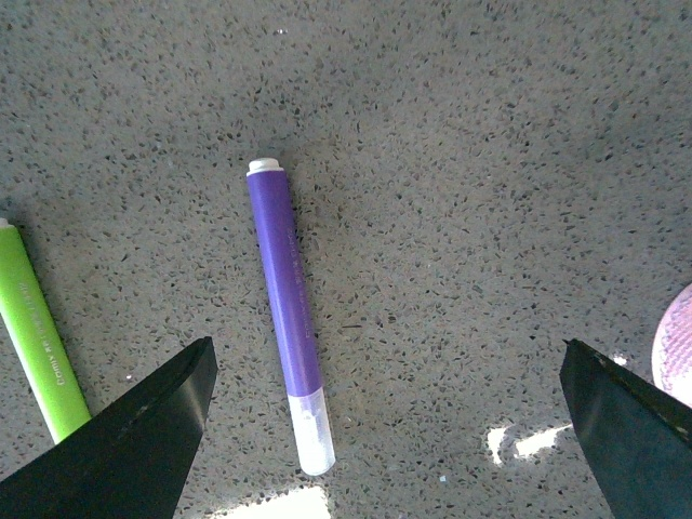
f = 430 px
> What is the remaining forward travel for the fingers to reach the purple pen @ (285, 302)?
6.3 centimetres
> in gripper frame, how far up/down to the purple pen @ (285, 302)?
2.9 centimetres down
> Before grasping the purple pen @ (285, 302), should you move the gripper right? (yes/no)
No
